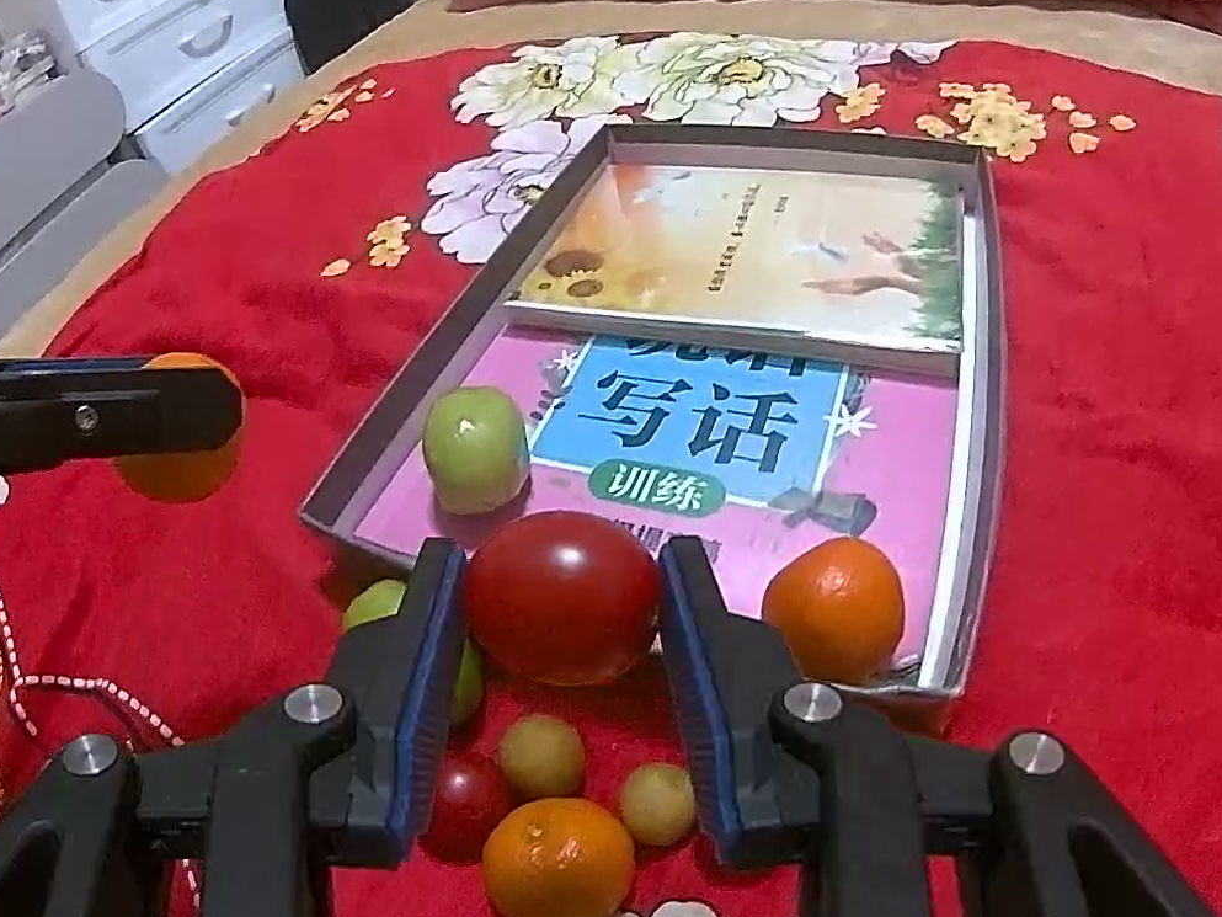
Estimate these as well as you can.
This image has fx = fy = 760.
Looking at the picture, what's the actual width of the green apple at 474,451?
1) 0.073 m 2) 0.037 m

2

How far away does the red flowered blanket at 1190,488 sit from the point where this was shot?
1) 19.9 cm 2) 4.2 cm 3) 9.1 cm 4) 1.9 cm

1

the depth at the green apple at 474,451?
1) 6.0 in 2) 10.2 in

2

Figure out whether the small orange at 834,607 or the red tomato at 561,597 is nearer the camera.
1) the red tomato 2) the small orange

1

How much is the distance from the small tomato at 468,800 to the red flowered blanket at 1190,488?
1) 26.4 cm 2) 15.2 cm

1

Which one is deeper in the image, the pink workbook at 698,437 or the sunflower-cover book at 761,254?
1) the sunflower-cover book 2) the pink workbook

1

